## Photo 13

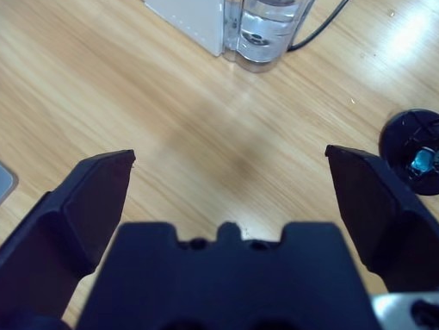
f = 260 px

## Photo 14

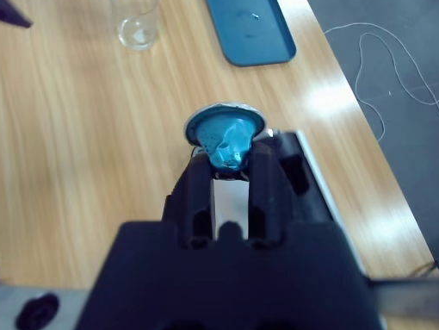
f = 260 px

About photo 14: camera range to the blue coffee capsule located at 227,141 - 10.4 centimeters.
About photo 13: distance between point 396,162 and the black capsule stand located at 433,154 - 4.0 centimeters.
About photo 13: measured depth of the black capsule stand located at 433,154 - 27.1 centimeters.
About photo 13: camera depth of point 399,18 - 34.7 centimeters.
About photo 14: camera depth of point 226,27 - 53.6 centimeters.
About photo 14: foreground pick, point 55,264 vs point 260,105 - Point 55,264.
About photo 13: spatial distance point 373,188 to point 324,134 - 25.9 centimeters.
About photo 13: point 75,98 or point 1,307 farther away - Point 75,98.
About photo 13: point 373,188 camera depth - 8.2 centimeters.
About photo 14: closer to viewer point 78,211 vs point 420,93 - Point 78,211.
